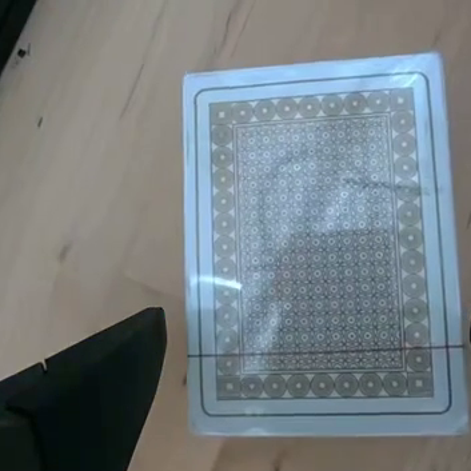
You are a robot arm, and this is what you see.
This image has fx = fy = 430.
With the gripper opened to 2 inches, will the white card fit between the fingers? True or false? false
